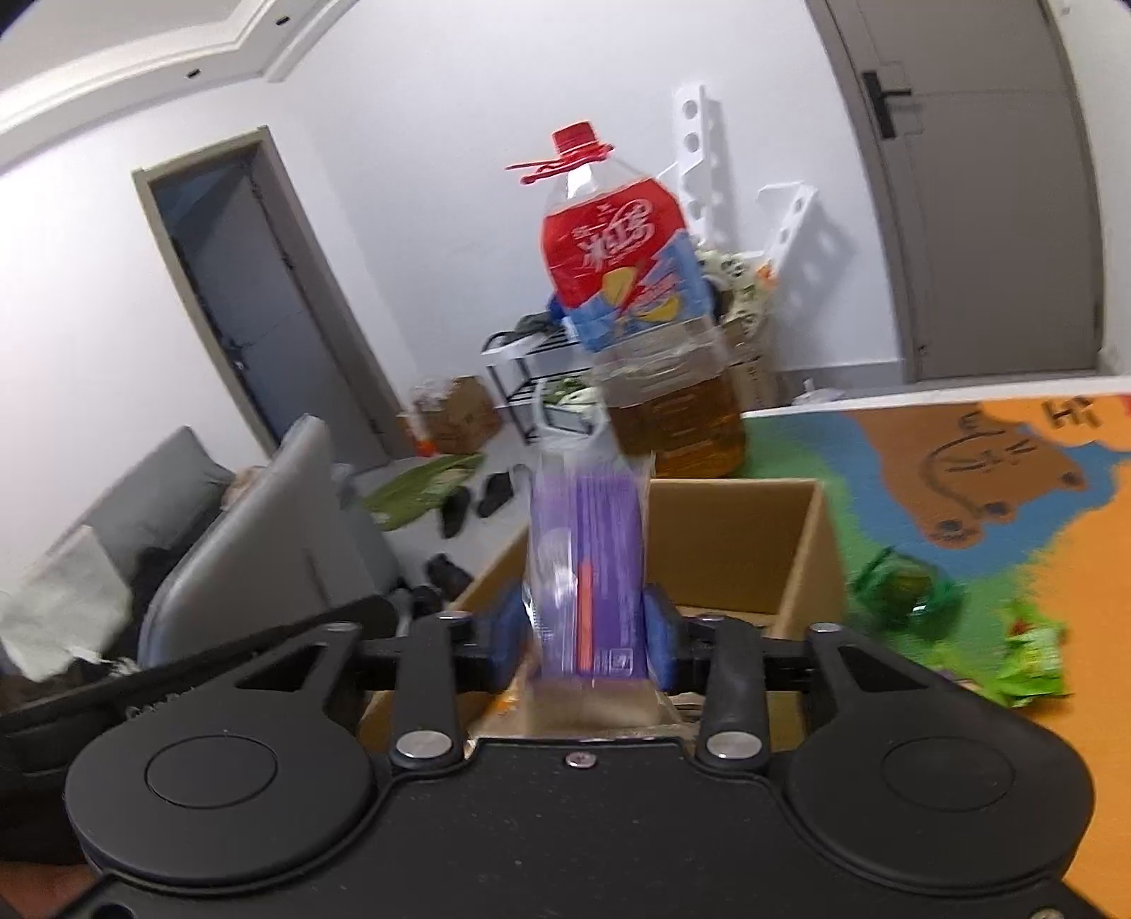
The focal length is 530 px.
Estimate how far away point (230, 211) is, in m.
2.11
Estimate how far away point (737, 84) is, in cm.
129.1
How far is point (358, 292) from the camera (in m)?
2.43
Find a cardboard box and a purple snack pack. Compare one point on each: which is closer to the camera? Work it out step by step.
Cardboard box: pixel (465, 419), depth ≈ 248.5 cm
Purple snack pack: pixel (587, 534), depth ≈ 14.3 cm
Compare the depths: 14.3 < 248.5
Answer: purple snack pack
